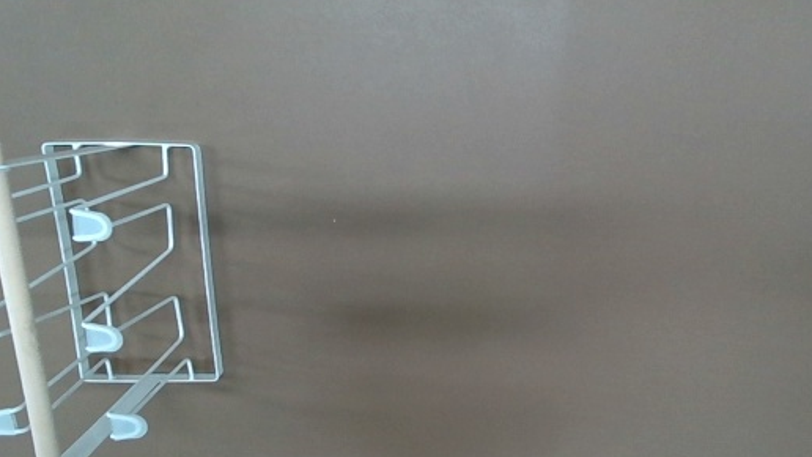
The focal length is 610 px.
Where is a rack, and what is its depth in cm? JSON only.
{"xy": [151, 342], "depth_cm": 58.5}
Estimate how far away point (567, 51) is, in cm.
51.5
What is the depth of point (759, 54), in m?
0.519
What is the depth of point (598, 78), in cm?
52.2
